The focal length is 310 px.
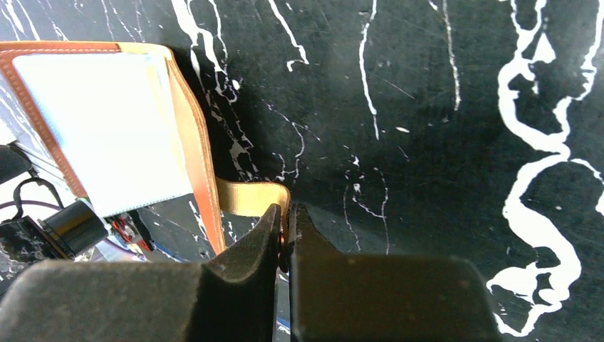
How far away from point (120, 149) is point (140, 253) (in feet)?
1.069

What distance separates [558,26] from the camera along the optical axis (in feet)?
0.234

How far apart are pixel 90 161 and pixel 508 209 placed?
212 mm

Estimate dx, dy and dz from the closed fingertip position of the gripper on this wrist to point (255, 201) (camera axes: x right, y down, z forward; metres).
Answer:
(-0.017, -0.003, 0.016)

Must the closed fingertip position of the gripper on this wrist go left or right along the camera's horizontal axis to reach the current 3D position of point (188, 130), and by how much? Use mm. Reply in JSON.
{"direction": "left", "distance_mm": 50}

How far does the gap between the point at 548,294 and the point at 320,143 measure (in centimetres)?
10.2

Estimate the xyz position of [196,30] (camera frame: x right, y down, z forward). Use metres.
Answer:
(-0.049, -0.066, 0.140)

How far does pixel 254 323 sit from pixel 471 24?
0.297 feet

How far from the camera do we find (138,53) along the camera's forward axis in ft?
0.506

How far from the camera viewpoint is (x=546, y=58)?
7.6cm

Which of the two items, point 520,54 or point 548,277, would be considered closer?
point 520,54

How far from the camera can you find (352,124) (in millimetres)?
119

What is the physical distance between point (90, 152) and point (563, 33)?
214 millimetres

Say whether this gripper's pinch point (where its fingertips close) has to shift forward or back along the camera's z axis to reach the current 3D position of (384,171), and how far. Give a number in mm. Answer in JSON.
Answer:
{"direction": "back", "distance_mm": 27}

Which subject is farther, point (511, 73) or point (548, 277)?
point (548, 277)

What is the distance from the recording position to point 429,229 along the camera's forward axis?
12.5 cm

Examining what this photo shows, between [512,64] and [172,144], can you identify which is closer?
[512,64]

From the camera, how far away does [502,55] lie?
8.0 cm

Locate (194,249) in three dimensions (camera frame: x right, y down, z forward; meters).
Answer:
(-0.109, 0.077, 0.312)

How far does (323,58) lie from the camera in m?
0.111

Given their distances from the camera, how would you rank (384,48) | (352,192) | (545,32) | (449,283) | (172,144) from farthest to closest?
(172,144), (352,192), (384,48), (545,32), (449,283)

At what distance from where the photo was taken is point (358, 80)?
10.8 cm

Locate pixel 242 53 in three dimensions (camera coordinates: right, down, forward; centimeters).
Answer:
(-2.6, -5.2, 13.1)

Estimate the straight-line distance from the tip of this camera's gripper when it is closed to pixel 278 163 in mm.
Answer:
25

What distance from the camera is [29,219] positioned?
1.181ft

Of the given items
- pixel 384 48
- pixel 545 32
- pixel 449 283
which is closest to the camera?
pixel 449 283

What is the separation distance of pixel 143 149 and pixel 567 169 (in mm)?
195
